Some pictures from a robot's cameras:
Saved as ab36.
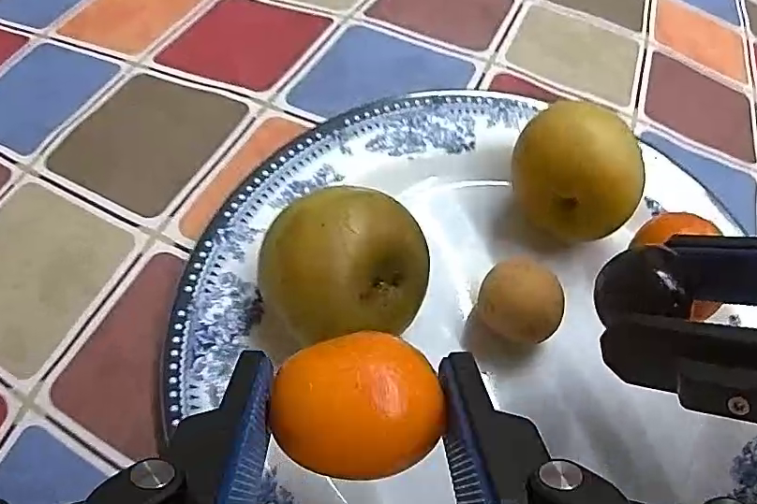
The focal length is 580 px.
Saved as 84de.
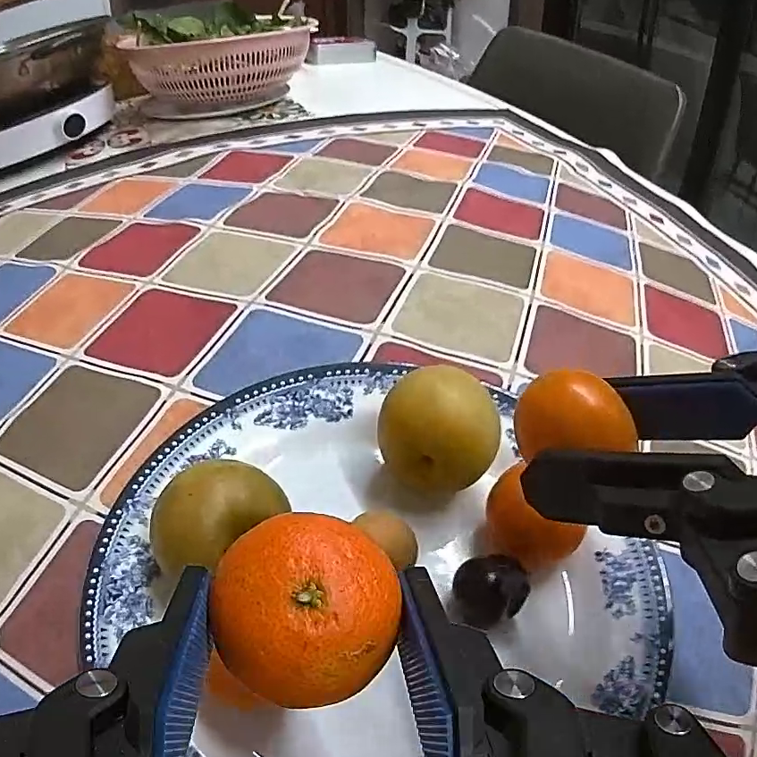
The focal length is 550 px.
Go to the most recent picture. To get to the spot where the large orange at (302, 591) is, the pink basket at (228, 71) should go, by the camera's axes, 3.2 in right, 16.9 in down and 15.8 in back.
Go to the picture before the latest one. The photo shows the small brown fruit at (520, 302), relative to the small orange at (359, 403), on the right.
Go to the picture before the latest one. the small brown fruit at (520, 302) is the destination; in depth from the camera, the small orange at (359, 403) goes farther
